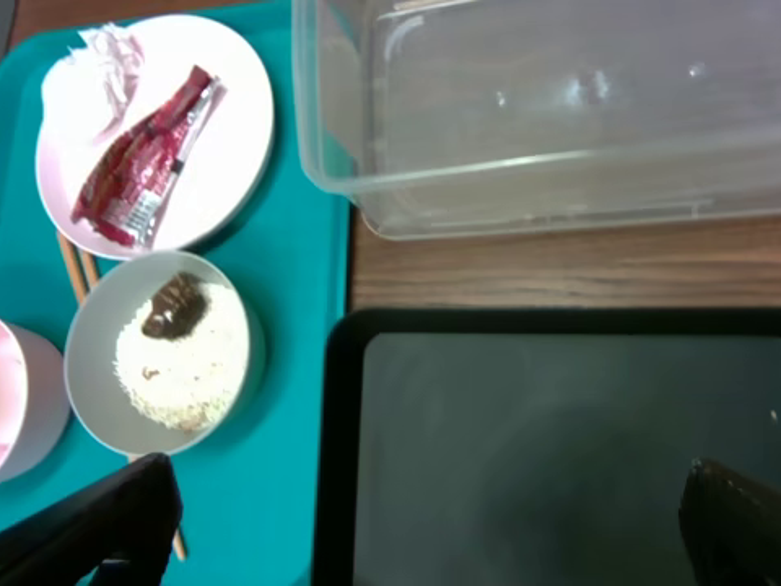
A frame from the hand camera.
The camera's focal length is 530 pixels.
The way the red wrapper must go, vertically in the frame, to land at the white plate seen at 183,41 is up.
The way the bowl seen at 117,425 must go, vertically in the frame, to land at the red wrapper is up.
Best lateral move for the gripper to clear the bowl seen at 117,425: right.
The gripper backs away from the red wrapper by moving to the right.
